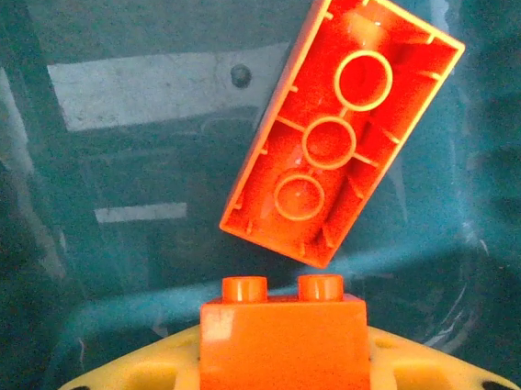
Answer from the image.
### Treating the image as a 2D array with row 0 at the bottom, is the small orange brick at <281, 351> in a higher-numbered row than the long orange brick at <339, 131>?
no

### If the robot must leave behind whichever item appears nearer the bottom of the photo, which of the small orange brick at <281, 351> or the long orange brick at <339, 131> does it take?
the long orange brick

